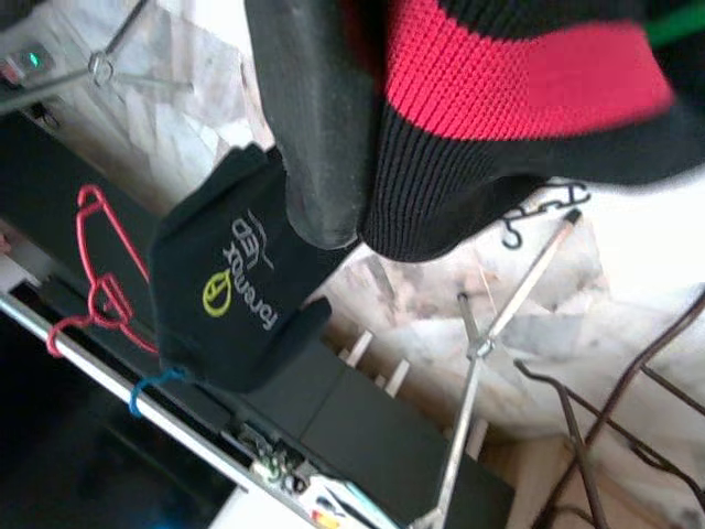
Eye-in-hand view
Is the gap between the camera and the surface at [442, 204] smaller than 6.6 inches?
yep
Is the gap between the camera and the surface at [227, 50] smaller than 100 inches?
yep
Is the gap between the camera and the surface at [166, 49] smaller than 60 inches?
yep
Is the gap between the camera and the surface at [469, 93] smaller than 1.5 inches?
nope
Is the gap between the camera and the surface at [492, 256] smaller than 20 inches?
nope
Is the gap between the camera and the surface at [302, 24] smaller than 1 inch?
nope
